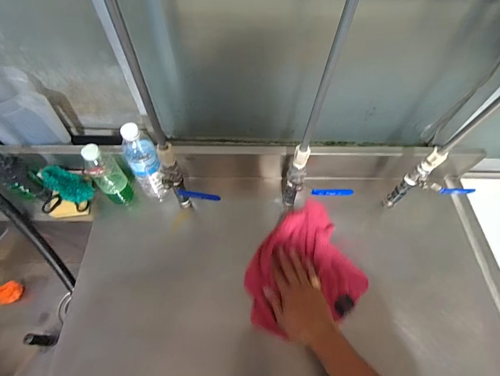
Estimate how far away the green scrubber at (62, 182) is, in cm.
64.3
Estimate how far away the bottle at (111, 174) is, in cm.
62.5
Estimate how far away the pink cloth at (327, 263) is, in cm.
59.0
